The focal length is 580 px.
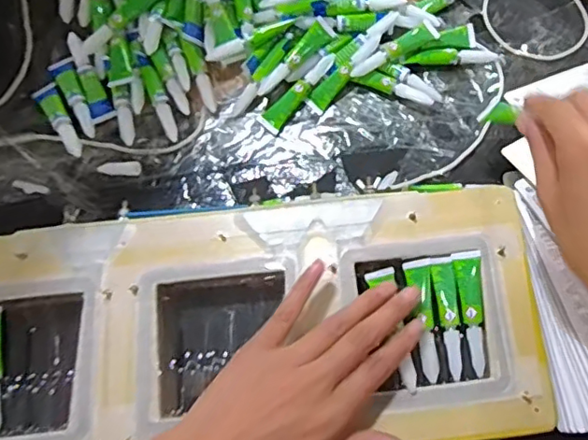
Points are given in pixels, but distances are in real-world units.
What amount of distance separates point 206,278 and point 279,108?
15.1 cm

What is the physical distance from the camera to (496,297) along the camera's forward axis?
38.5 centimetres

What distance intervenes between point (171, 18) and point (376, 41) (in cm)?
17.3

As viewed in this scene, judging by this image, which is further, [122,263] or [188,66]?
[188,66]

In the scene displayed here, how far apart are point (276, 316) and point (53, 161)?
0.800ft

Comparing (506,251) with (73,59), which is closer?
(506,251)

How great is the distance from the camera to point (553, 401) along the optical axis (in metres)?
0.363

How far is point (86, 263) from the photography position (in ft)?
1.420

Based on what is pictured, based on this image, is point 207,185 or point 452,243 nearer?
point 452,243

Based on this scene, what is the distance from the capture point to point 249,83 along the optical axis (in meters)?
0.479

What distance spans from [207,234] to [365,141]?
0.146 meters

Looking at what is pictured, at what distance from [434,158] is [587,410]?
0.698 feet

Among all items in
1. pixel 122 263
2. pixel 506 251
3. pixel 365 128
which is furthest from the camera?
pixel 365 128

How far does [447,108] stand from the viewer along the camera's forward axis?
18.18 inches

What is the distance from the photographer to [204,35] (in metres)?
0.484

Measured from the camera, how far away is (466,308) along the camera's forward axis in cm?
38.5

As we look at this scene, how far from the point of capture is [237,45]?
475 mm

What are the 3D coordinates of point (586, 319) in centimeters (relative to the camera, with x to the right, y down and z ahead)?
(19.0, 6.5, 35.6)

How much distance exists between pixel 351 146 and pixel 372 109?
0.119ft

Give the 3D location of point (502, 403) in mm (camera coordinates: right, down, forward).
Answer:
(136, 118, 367)

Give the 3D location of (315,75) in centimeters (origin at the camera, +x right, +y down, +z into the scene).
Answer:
(1.9, -12.1, 47.7)

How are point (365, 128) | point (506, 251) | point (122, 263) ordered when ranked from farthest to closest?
point (365, 128) → point (122, 263) → point (506, 251)

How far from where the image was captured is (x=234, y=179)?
0.480 metres
